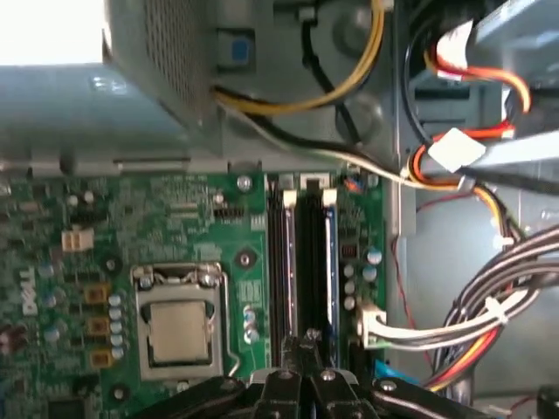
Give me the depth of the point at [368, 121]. That's 8.2 in.
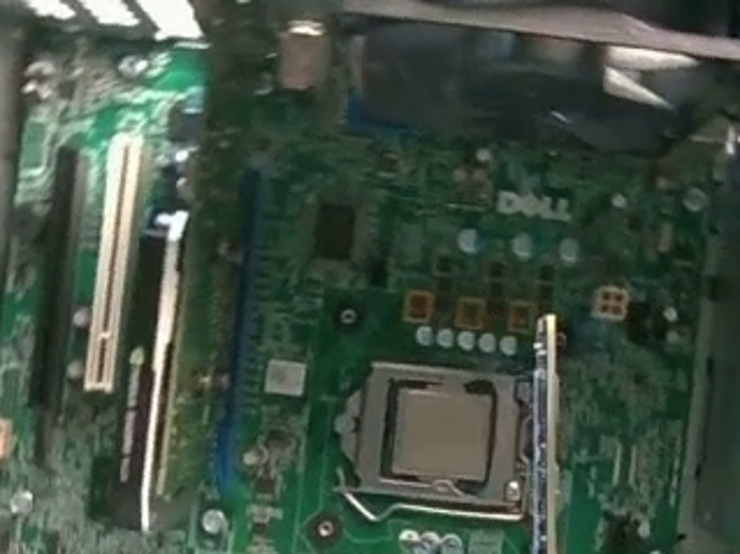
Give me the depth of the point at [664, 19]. That's 7.4 in.
